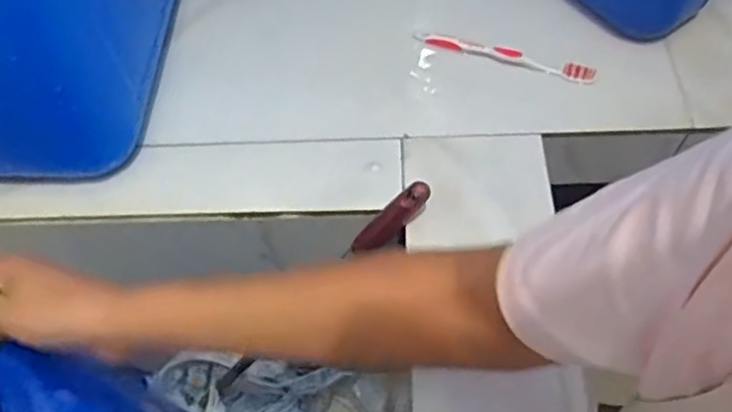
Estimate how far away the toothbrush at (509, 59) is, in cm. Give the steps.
Opposite edges: (416, 35), (595, 77)
Physical size across the view ≈ 18.1 cm
Size in pixels = sqrt((595 - 416)^2 + (77 - 35)^2) = 184 px
Focal length ≈ 650 px
Distance = focal length * physical size / size in pixels = 650 * 18.1 / 184 = 63.9 cm
